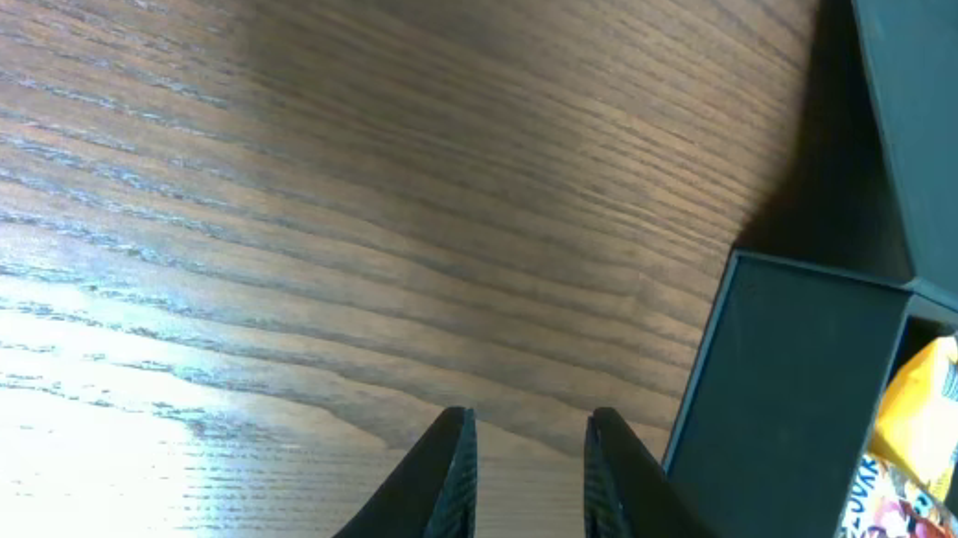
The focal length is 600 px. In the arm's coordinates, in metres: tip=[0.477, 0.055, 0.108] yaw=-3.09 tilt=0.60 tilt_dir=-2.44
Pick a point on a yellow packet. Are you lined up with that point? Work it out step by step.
Yellow packet: pixel (933, 397)
Where the gripper would land if lowered vertically: (353, 292)
Error right in the picture ≈ 0.257 m
Error up in the picture ≈ -0.064 m
Picture right, in the arm's axes = (cos(yaw), sin(yaw)) = (cos(-3.09), sin(-3.09)) = (-0.999, -0.052)
Picture up, in the arm's axes = (-sin(yaw), cos(yaw)) = (0.052, -0.999)
Move = error right × picture right + error up × picture up = 0.257 × (-0.999, -0.052) + (-0.064) × (0.052, -0.999) = (-0.260, 0.051) m
Goal = tip + move = (0.477, 0.055) + (-0.260, 0.051) = (0.217, 0.106) m
Length of the move = √((-0.260)² + 0.051²) = 0.265 m
Lined up (within 0.02 m)? 0.265 ≥ 0.02, so no
